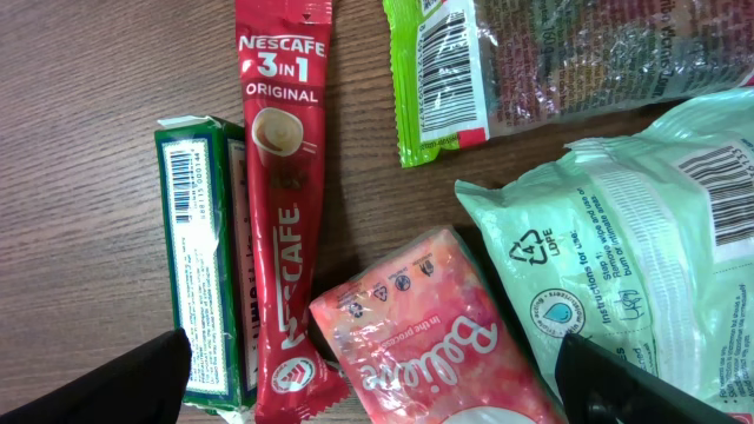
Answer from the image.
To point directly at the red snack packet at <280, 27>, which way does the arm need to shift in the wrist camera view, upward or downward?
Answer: Up.
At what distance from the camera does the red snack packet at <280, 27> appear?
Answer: Approximately 13.6 cm.
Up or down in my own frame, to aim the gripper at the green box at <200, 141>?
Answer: Up.
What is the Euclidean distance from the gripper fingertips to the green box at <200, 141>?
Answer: Approximately 8.3 cm.
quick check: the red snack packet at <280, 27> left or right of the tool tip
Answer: Left.
